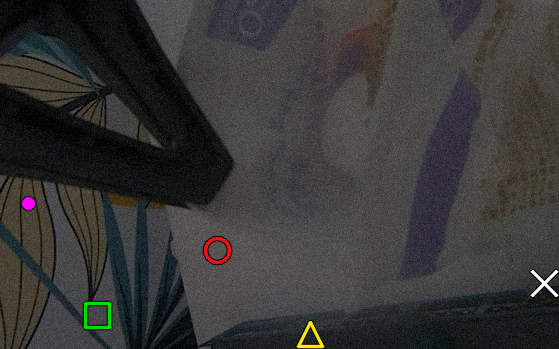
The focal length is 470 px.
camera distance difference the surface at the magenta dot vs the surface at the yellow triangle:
14 centimeters
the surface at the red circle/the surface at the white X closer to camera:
the surface at the white X
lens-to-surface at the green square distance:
57 centimeters
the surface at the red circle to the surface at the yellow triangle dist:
17 centimeters
